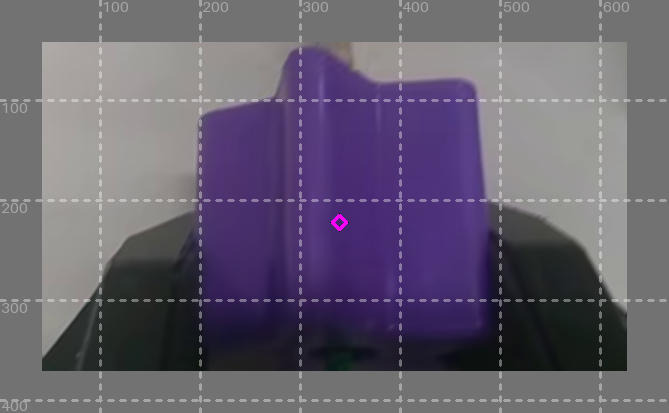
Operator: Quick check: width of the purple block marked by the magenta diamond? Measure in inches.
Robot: roughly 1.2 in
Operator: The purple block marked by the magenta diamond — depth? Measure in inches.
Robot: The depth is 2.9 in.
